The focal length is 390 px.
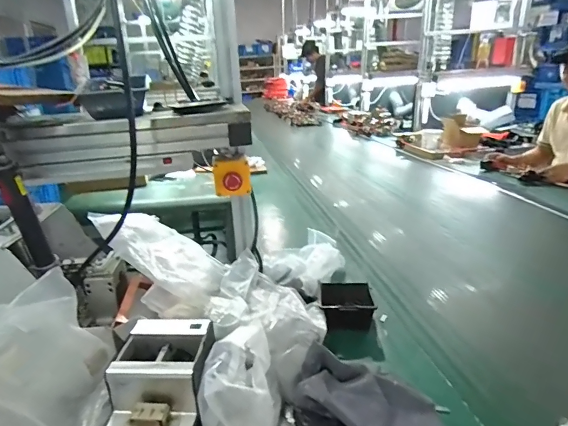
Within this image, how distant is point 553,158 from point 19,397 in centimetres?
245.9

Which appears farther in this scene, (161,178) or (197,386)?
(161,178)

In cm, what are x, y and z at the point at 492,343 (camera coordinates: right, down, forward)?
(99.5, 62.5, 195.3)

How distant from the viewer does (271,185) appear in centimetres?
220.1

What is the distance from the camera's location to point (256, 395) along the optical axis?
0.517 metres

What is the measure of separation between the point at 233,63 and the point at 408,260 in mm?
1595

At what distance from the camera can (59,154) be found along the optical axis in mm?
636

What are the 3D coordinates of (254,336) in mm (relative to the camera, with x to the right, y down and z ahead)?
(-46, 186, 589)

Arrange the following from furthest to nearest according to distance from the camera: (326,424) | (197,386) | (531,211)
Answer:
1. (531,211)
2. (326,424)
3. (197,386)

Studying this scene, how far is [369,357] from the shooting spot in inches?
29.44

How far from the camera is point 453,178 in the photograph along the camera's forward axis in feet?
6.938

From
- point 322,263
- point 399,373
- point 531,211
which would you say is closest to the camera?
point 399,373

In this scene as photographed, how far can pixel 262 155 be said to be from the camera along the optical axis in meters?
2.522

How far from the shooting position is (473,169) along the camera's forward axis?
213.1 centimetres

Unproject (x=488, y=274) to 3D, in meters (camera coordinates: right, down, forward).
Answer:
(0.980, 0.299, 1.959)

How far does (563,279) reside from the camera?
1.860 m

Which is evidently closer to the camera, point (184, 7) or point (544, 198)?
point (544, 198)

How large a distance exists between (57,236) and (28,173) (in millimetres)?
248

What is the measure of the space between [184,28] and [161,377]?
2.006 metres

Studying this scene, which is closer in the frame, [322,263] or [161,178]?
[322,263]

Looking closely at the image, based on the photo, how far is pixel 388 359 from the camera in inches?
29.71

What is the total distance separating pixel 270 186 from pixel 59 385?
1.708 meters

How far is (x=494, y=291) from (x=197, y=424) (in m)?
1.819
